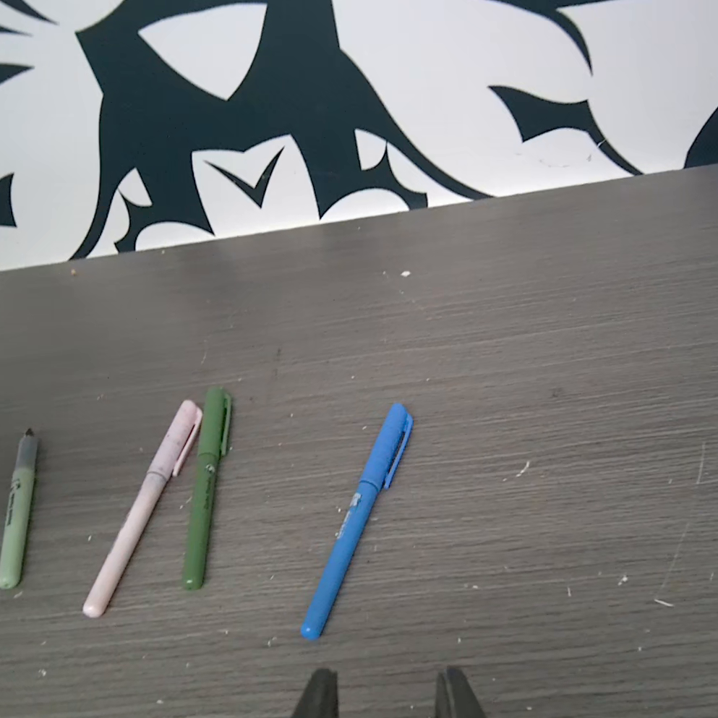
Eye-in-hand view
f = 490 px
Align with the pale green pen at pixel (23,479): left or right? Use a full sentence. With respect to the fingers, the pale green pen at pixel (23,479) is located on the left.
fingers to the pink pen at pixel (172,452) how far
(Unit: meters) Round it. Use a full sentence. The distance separating the pink pen at pixel (172,452) from the fingertips is 0.26 m.
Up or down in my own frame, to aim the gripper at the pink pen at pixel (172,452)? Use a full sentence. In the gripper frame, the vertical direction toward the pink pen at pixel (172,452) is down.
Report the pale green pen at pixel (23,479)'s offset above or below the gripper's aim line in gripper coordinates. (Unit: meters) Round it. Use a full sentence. For the arm to point straight at the pale green pen at pixel (23,479), its up/down shift in gripper coordinates is 0.09 m down.
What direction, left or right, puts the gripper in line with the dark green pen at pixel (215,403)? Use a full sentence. To grasp the dark green pen at pixel (215,403), the jaws have to slide left.
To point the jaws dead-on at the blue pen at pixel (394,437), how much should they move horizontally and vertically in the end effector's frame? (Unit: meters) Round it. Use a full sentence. The alignment correction needed for the blue pen at pixel (394,437) in the gripper's own frame is 0.01 m right and 0.06 m down.
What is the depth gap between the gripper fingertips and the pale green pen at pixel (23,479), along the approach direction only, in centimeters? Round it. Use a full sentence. To be level with the pale green pen at pixel (23,479), the gripper must still advance 21 cm.
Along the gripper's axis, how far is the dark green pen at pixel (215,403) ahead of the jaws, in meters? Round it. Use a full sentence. Only counting the approach direction, the dark green pen at pixel (215,403) is forward of the fingertip plane by 0.24 m.
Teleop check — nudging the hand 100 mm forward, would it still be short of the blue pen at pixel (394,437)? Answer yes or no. yes
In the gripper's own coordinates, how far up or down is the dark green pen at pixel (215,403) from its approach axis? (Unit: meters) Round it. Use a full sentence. The gripper's vertical error to the dark green pen at pixel (215,403), expressed in its own frame, is 0.06 m down.
